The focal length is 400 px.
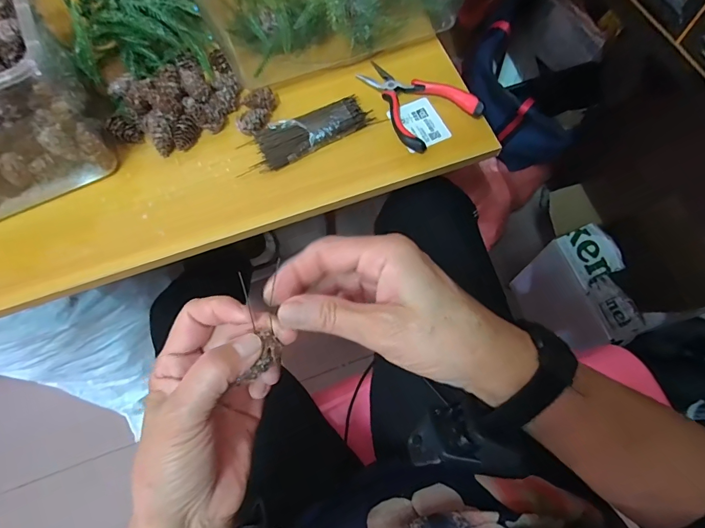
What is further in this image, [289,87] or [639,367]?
[289,87]

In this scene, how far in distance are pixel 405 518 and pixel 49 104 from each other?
1.588ft

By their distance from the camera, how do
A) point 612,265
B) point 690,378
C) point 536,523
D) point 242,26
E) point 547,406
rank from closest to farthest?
point 547,406 → point 536,523 → point 242,26 → point 612,265 → point 690,378

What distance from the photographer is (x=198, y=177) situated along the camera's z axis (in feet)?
1.366

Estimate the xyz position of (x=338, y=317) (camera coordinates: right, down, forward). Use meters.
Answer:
(-0.007, 0.028, 0.206)

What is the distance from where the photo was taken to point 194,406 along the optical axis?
0.193 m

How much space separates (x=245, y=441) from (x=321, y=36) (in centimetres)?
43.4

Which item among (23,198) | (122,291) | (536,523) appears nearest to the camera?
(536,523)

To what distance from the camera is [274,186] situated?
0.416 meters

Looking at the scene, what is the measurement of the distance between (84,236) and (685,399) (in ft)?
3.361

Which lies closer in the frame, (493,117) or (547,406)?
(547,406)

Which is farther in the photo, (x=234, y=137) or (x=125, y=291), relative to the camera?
(x=125, y=291)

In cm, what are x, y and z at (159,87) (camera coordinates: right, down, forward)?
(-20.1, -18.5, 41.6)

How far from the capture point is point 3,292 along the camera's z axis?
422 mm

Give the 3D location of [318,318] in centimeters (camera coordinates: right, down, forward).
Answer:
(-1.8, 2.9, 21.1)

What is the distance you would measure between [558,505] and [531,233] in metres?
0.738

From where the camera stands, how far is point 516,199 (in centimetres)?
82.0

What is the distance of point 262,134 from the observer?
421 mm

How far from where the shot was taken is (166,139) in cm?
41.3

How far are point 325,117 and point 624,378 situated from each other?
36.3 cm

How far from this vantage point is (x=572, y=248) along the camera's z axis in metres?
0.635

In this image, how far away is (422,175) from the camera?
1.408 feet

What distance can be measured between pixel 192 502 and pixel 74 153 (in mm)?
345
